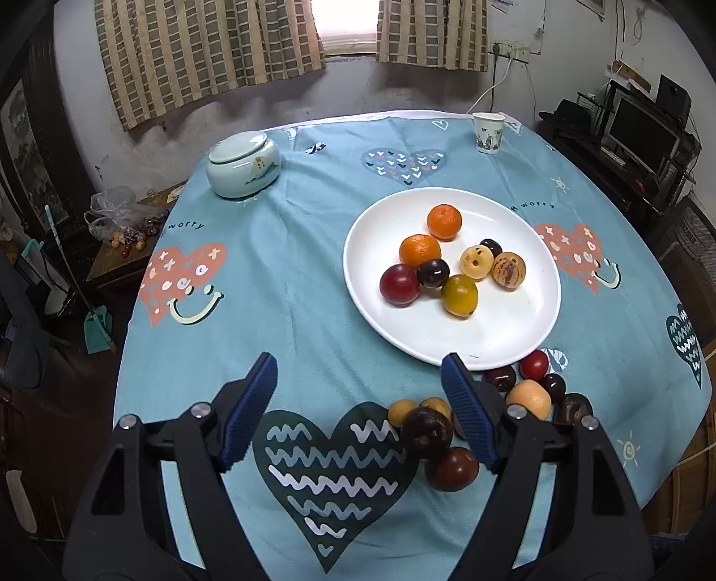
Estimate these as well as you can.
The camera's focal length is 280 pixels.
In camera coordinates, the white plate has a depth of 26 cm.
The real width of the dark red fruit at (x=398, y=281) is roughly 4 cm.
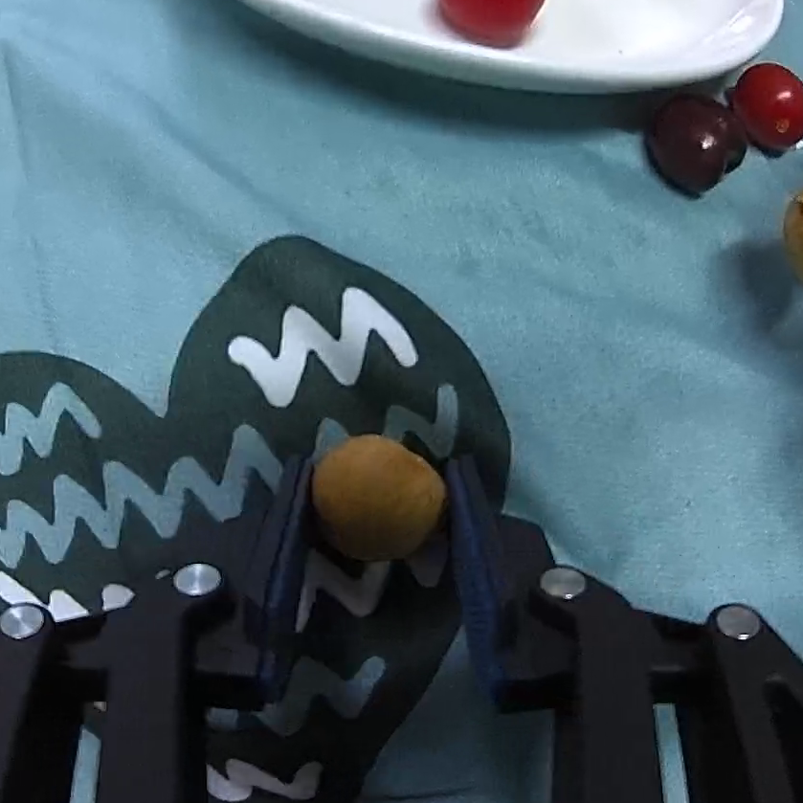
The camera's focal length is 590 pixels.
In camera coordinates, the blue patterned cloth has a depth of 14 cm.
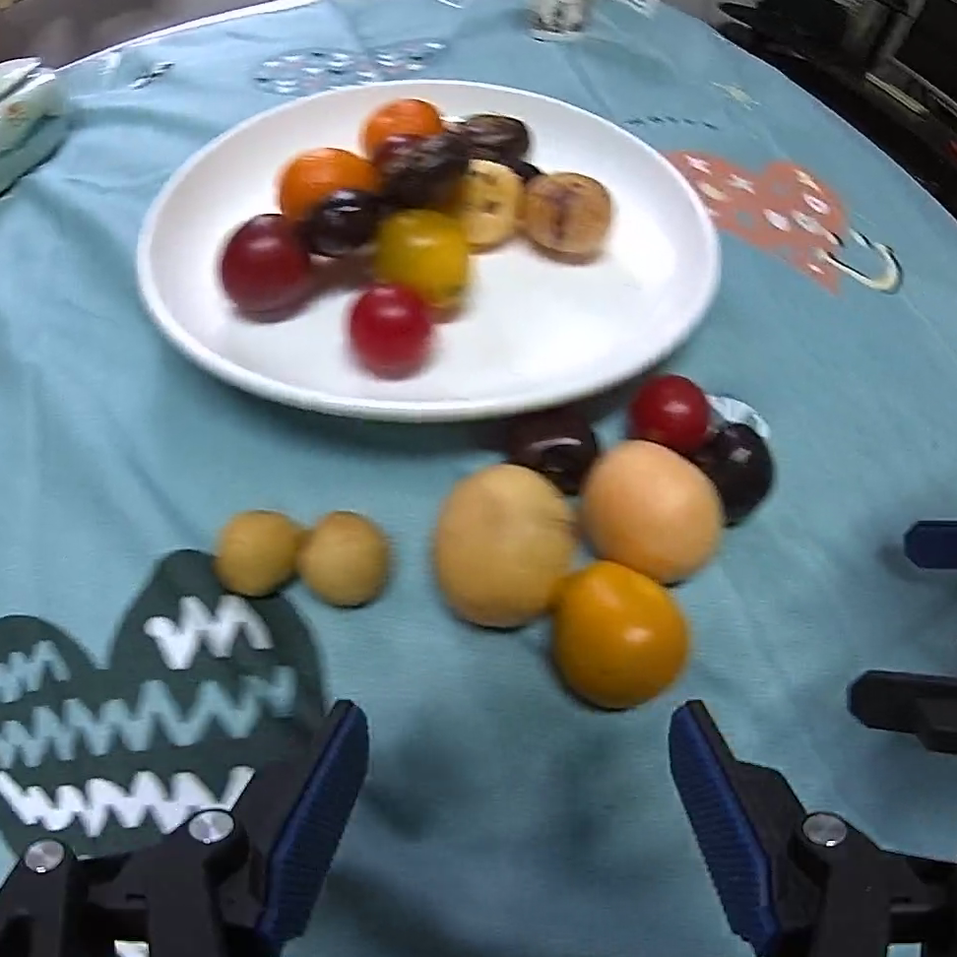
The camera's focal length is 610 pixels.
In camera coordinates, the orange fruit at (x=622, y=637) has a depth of 16 cm.
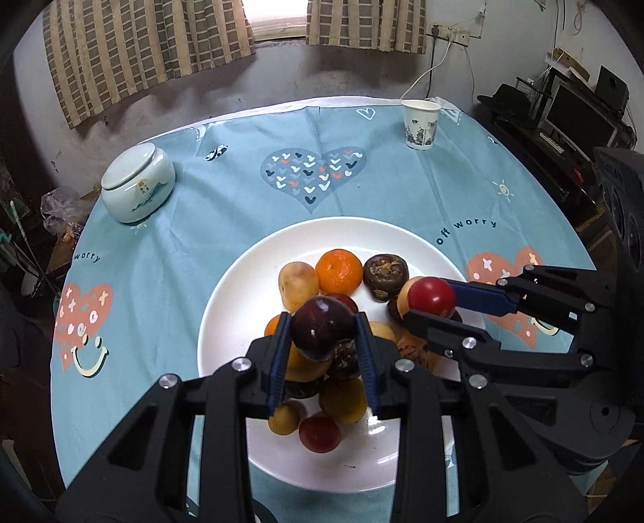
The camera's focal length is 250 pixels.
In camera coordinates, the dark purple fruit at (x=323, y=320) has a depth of 11 cm.
